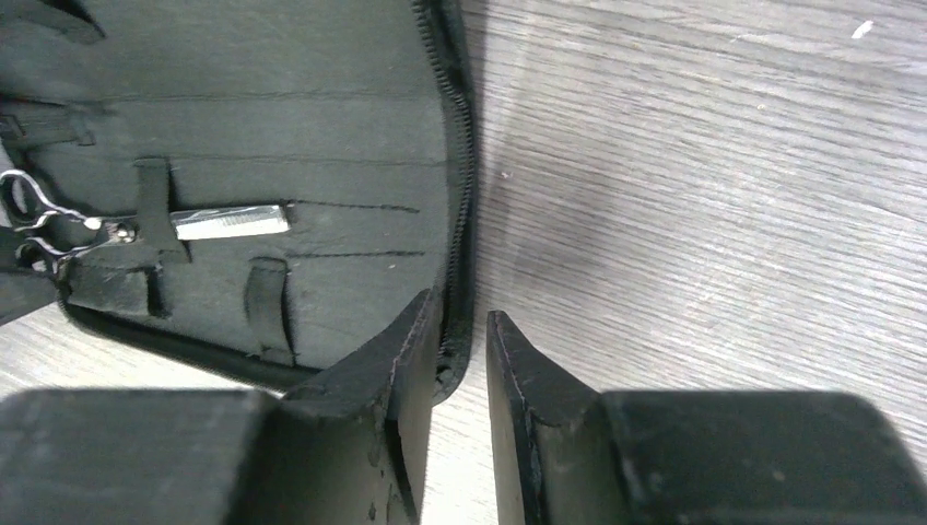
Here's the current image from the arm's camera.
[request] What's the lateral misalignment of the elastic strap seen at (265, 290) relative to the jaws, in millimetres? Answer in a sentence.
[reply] I need to move sideways to line up with the elastic strap seen at (265, 290), and the move is 74 millimeters to the left.
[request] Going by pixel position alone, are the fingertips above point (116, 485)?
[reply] Yes.
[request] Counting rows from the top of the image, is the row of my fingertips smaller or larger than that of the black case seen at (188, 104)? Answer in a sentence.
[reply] The row number is larger for the fingertips.
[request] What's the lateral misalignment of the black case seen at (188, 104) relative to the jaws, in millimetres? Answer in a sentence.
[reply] I need to move sideways to line up with the black case seen at (188, 104), and the move is 96 millimeters to the left.
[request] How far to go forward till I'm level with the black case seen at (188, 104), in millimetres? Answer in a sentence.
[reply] Projected onto the approach axis, the distance from the fingertips to the black case seen at (188, 104) comes to 67 millimeters.
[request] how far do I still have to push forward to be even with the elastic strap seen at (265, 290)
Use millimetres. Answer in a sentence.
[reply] Counting only the direction the gripper points, the elastic strap seen at (265, 290) is ahead of the jaw tips by 24 millimeters.
